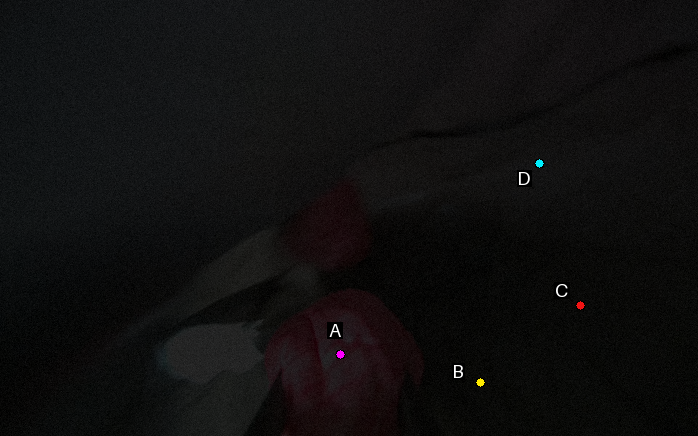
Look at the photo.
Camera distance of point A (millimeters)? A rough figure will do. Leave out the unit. 77
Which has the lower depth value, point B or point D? point B
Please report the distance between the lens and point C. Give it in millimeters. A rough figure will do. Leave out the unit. 132
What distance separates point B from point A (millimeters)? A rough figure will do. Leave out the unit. 112
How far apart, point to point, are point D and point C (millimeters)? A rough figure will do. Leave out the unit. 88
